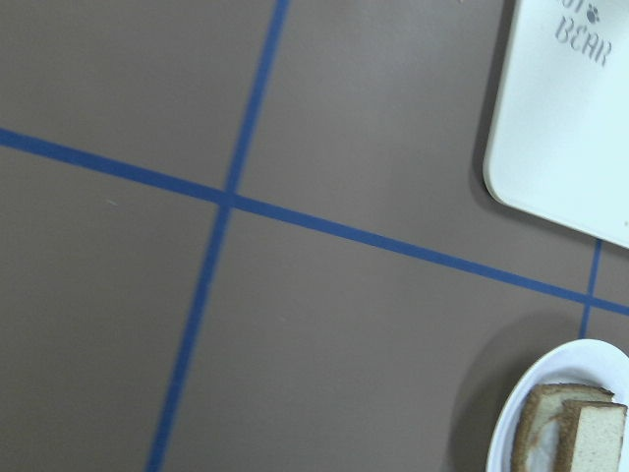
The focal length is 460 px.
- Pick the nearer of the spot at pixel (441, 188) and the spot at pixel (30, 105).
- The spot at pixel (30, 105).
- Could you estimate how far the spot at pixel (547, 247) is from the camera?
- 44.9cm.
- camera to the spot at pixel (323, 159) distance pls
- 34.4cm.
